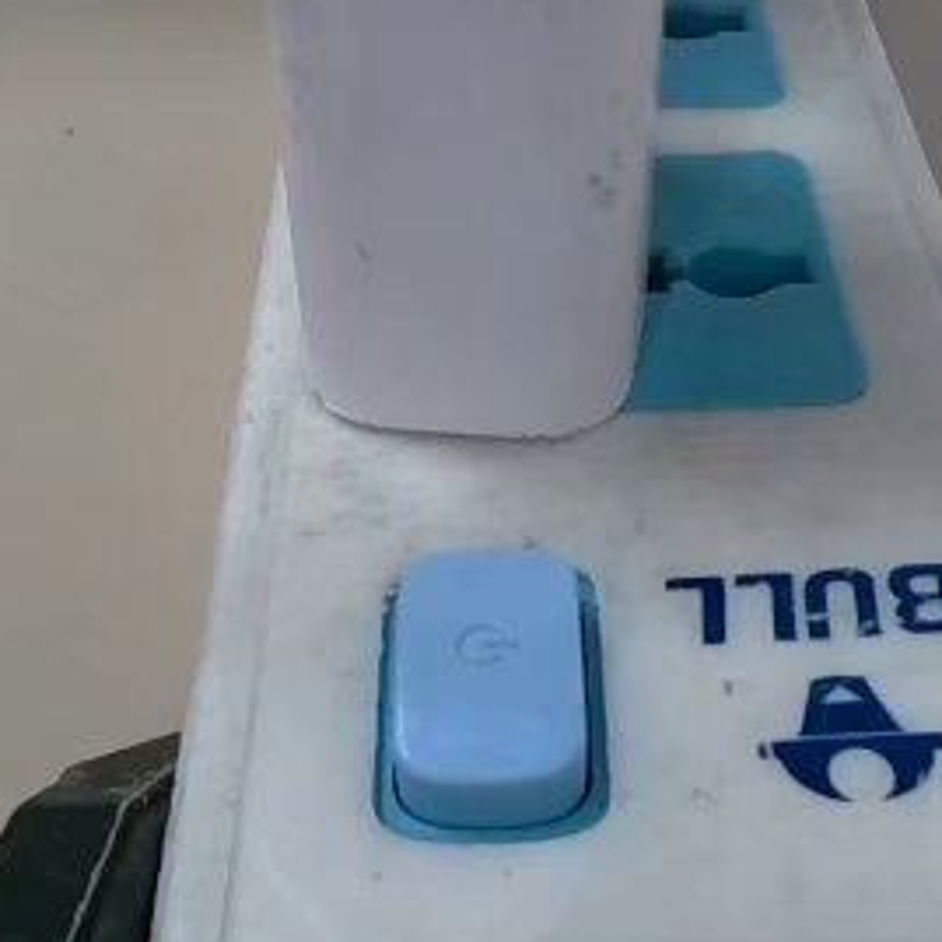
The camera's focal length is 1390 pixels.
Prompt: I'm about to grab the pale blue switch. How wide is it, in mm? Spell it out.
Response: Twelve millimetres.

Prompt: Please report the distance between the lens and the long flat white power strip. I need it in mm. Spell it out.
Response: Seventy-eight millimetres.

